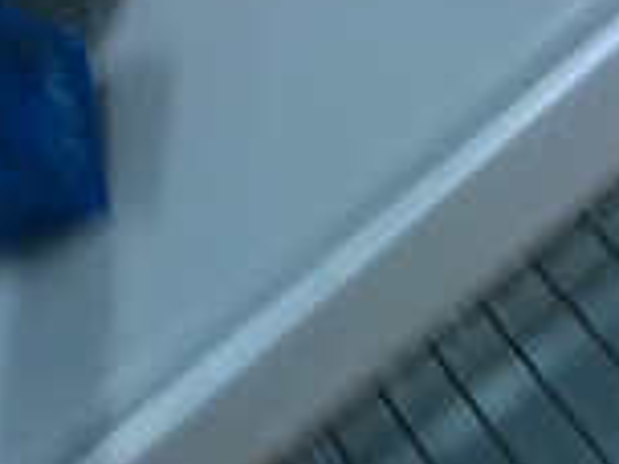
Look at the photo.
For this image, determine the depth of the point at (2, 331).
approx. 25.4 cm
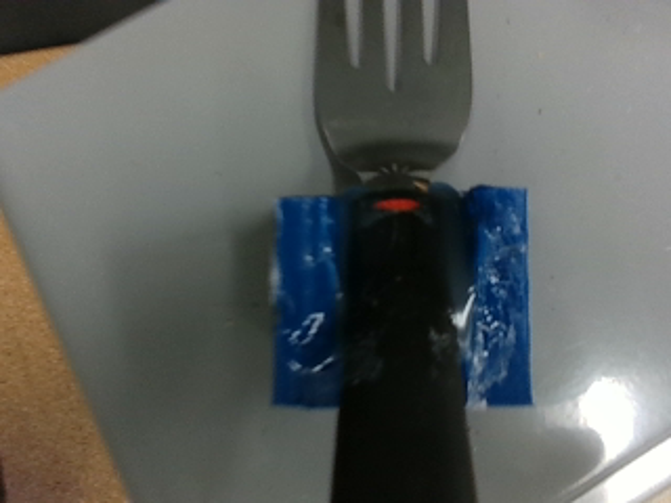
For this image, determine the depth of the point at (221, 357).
approx. 16.5 cm
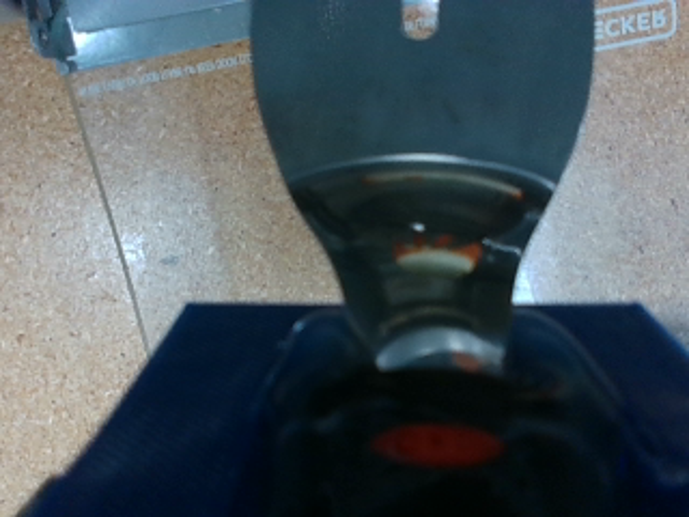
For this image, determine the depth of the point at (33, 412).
approx. 26.3 cm
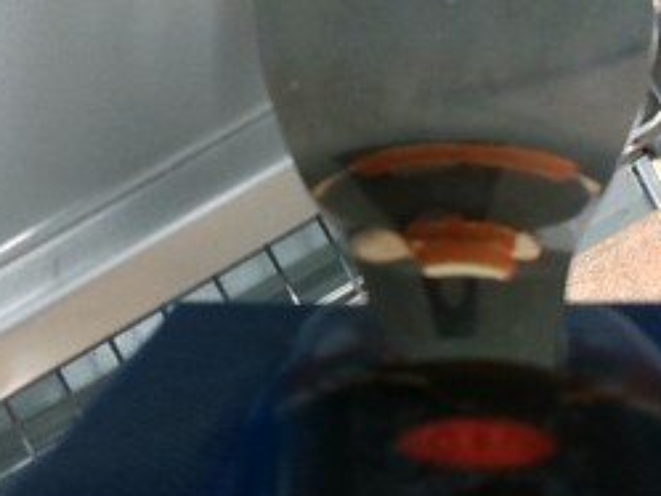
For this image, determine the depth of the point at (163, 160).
approx. 13.6 cm
